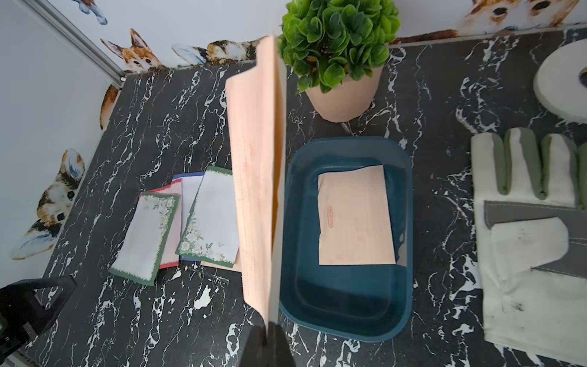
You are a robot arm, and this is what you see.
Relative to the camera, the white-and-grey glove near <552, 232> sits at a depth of 32 cm.
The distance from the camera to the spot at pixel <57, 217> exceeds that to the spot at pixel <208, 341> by 23 cm.
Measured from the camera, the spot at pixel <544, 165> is 35 cm away.
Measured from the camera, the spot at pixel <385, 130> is 43 cm away.
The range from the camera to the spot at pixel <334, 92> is 36 cm.
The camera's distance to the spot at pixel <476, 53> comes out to 44 cm.
